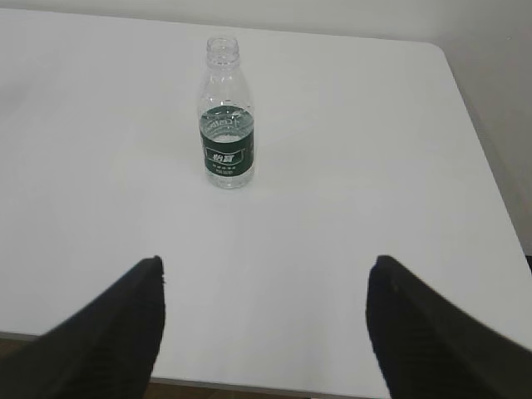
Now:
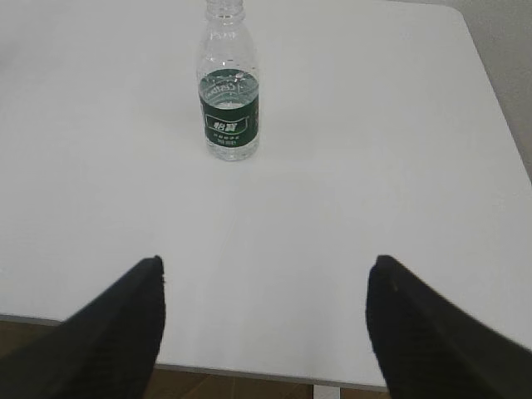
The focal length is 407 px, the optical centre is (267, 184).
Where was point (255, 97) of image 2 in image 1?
[251, 131]
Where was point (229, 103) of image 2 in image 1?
[227, 136]
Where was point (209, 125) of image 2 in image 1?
[208, 156]
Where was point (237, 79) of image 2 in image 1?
[234, 116]
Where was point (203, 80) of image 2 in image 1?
[203, 116]
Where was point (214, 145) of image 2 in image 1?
[212, 174]
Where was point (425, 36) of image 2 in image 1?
[408, 71]
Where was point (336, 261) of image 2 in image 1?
[326, 282]
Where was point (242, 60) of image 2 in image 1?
[238, 99]
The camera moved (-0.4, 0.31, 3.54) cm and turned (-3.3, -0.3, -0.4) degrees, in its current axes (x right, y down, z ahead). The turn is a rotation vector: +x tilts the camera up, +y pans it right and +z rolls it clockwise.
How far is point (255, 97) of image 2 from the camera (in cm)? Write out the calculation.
In image 1: (251, 131)
Lens distortion: small
With the camera's turn undone = (251, 131) rotated by (3.3, 0.3, 0.4) degrees = (253, 107)
Shift in y = 107 - 97 = 10 px
Pixels from centre = 107 - 184 = -77 px
Depth = (focal length * move down - pixels from centre * move ahead) / shift = (407 * 0.31 - (-77) * 3.54) / 10 = (126.17 - (-272.58)) / 10 = 398.75 / 10 = 39.9 cm
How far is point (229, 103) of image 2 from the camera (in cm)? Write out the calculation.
In image 1: (227, 136)
Lens distortion: small
With the camera's turn undone = (227, 136) rotated by (3.3, 0.3, 0.4) degrees = (229, 112)
Shift in y = 112 - 103 = 9 px, too small to triangulate
Depth: about 39.0 cm
